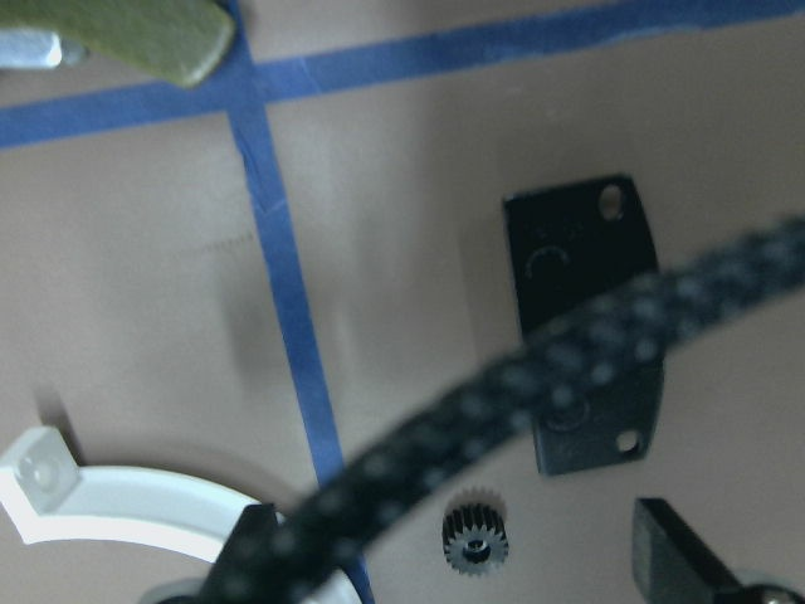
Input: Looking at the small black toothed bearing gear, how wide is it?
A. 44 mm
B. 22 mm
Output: B
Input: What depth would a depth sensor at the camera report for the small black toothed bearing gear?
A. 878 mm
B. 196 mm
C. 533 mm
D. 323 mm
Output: B
